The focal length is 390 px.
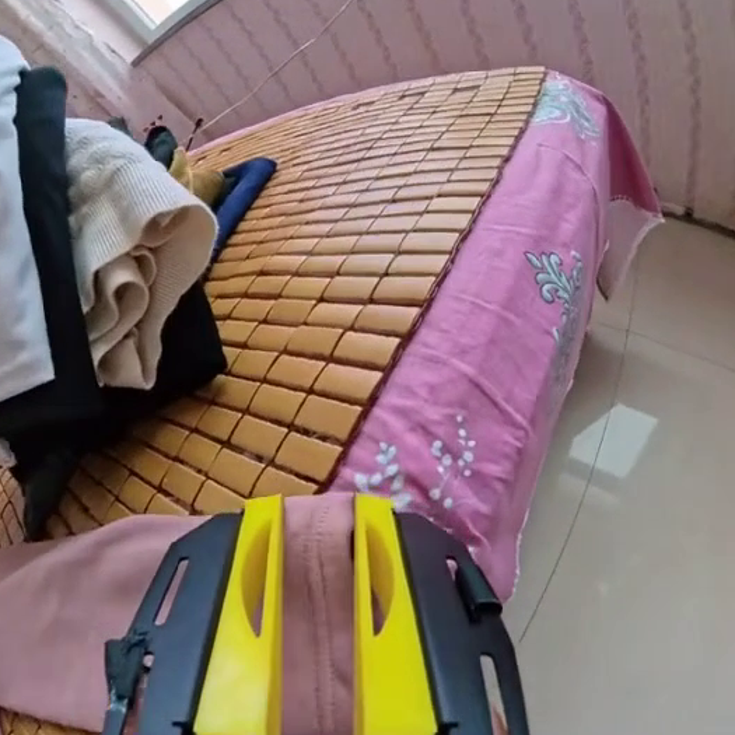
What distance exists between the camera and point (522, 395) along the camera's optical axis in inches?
9.55

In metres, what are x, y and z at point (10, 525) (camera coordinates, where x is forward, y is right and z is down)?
(0.313, -0.421, 0.152)

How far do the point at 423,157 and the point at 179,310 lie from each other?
0.291 metres

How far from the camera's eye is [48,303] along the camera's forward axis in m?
0.222

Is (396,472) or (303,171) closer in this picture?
(396,472)

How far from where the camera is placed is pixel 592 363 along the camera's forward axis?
0.843 meters

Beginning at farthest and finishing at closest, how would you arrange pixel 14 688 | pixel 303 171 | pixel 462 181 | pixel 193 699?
pixel 303 171
pixel 462 181
pixel 14 688
pixel 193 699

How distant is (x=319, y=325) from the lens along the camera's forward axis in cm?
28.6

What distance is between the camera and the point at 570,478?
701mm

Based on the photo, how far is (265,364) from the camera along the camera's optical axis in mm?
282

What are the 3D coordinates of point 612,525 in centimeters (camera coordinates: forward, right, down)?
(61.8, 46.5, 25.2)

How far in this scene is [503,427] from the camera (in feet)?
0.754

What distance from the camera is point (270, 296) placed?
333 mm

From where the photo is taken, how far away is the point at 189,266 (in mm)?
271

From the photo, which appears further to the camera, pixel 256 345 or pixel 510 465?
pixel 256 345

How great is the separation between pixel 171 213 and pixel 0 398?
0.182 meters

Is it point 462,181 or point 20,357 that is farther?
point 462,181

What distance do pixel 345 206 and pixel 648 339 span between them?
32.18 inches

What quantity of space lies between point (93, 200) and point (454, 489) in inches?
12.68

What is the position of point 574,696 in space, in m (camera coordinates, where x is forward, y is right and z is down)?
(0.446, 0.374, 0.496)

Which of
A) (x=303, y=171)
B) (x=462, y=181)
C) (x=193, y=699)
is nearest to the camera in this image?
(x=193, y=699)

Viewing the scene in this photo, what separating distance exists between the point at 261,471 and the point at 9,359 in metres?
0.201

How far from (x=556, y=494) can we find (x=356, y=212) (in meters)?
0.615
